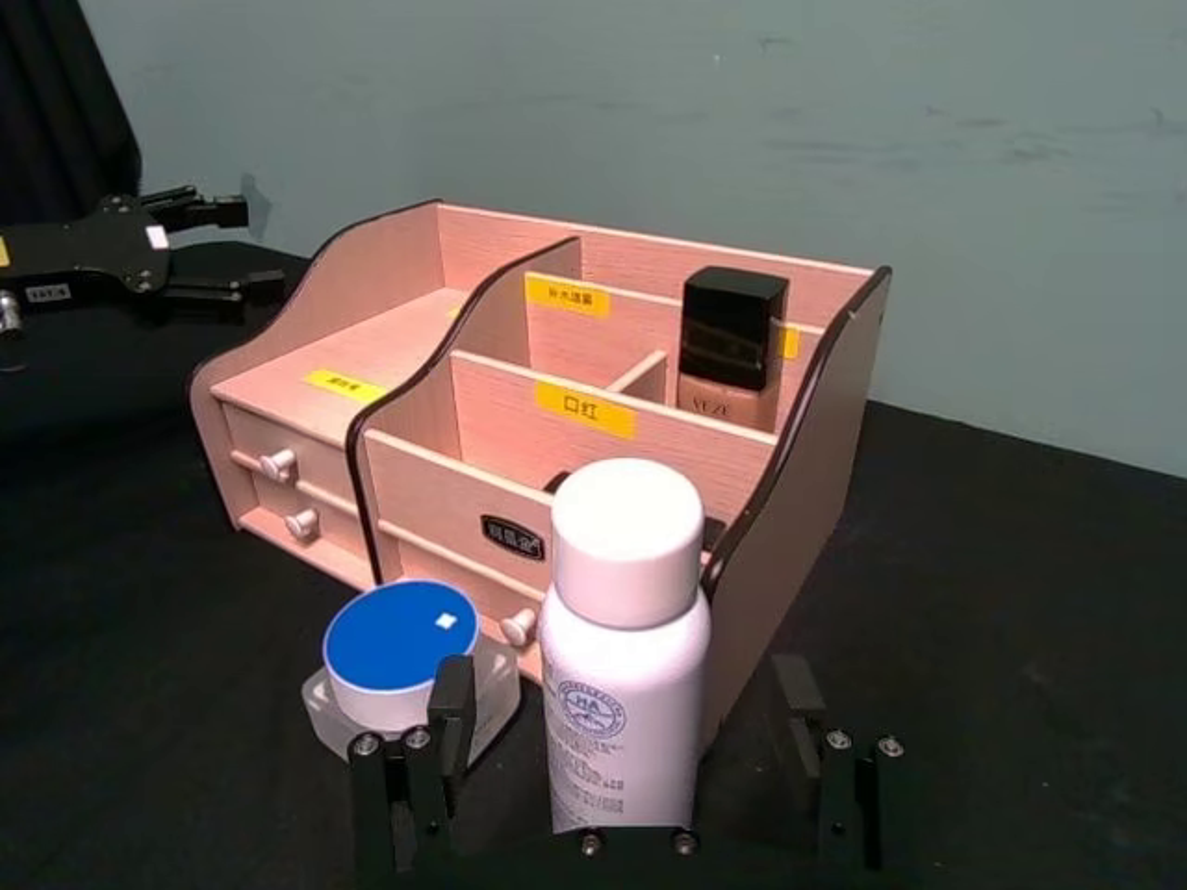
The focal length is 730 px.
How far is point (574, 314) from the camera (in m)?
0.362
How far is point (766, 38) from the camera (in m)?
0.457
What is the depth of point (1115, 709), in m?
0.288
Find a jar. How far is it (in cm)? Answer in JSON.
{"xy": [399, 657], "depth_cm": 24.5}
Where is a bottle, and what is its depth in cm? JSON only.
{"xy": [622, 688], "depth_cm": 17.0}
